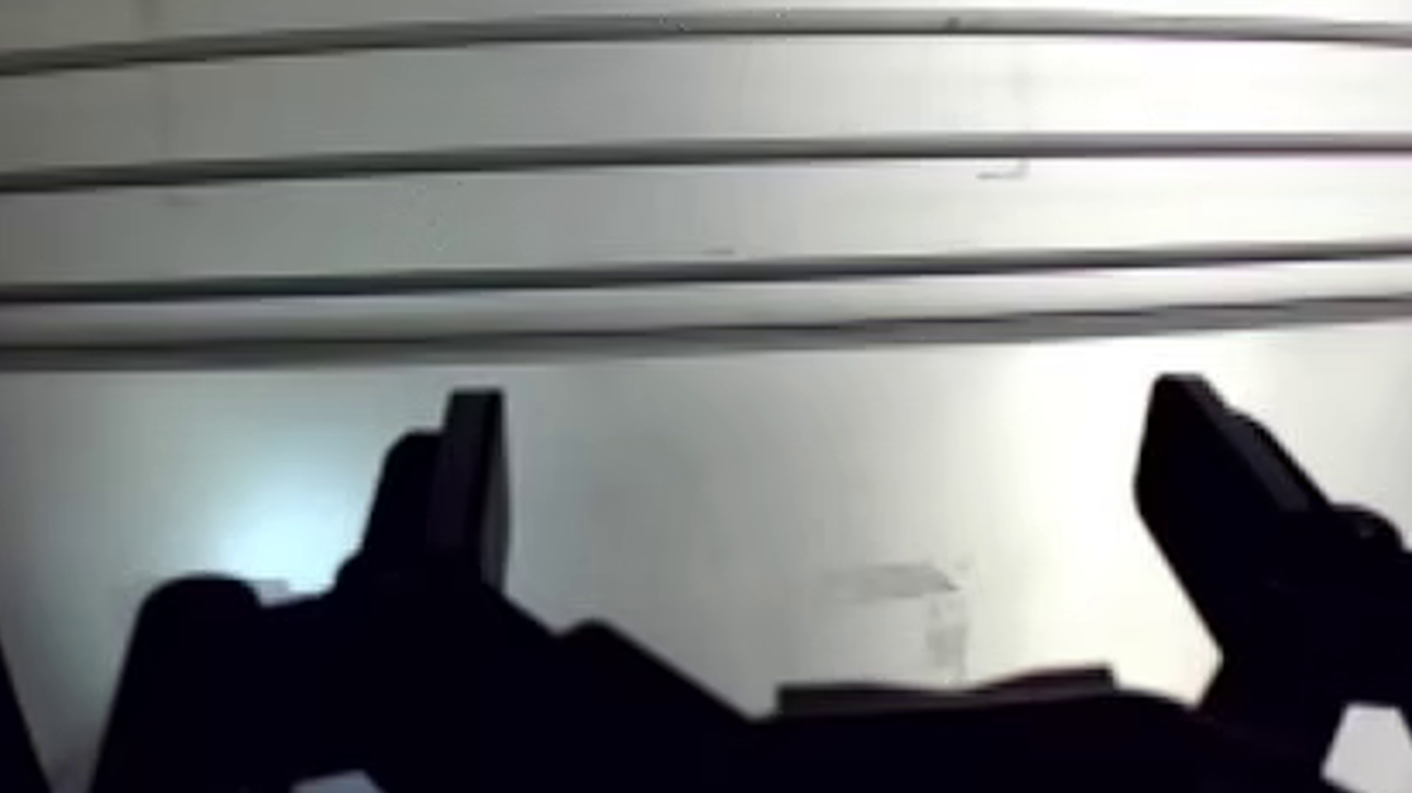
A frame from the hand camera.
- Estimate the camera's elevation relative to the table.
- 0.493 m
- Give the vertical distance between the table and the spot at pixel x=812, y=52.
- 0.000 m
